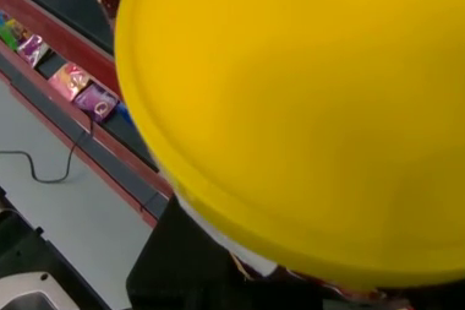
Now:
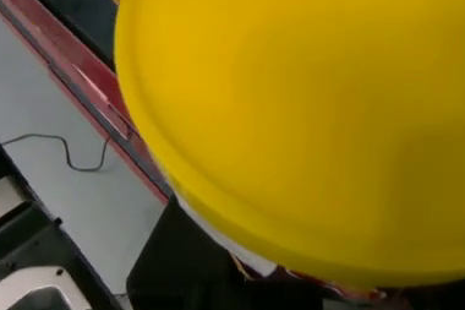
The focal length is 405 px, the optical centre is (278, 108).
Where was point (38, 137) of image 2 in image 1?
[1, 154]
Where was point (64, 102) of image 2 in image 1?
[27, 117]
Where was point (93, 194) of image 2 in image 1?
[59, 203]
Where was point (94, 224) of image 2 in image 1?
[61, 233]
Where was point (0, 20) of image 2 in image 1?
out of view
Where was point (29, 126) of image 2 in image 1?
out of view
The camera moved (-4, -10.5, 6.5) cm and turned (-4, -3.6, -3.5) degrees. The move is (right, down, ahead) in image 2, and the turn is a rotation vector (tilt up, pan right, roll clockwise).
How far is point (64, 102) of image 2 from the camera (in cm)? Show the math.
Match in image 1: (27, 117)
Lens distortion: small
With the camera's turn undone = (27, 117) rotated by (4, 3.6, 3.5) degrees = (61, 75)
Shift in y = 75 - 102 = -27 px
Pixels from centre = 75 - 108 = -33 px
Depth = (focal length * move down - pixels from centre * move ahead) / shift = (405 * (-10.5) - (-33) * 6.5) / (-27) = (-4252.5 - (-214.5)) / (-27) = -4038 / (-27) = 149.6 cm
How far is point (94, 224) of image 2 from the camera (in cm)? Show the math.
Match in image 1: (61, 233)
Lens distortion: small
With the camera's turn undone = (61, 233) rotated by (4, 3.6, 3.5) degrees = (90, 187)
Shift in y = 187 - 224 = -37 px
Pixels from centre = 187 - 108 = 79 px
Depth = (focal length * move down - pixels from centre * move ahead) / shift = (405 * (-10.5) - 79 * 6.5) / (-37) = (-4252.5 - 513.5) / (-37) = -4766 / (-37) = 128.8 cm
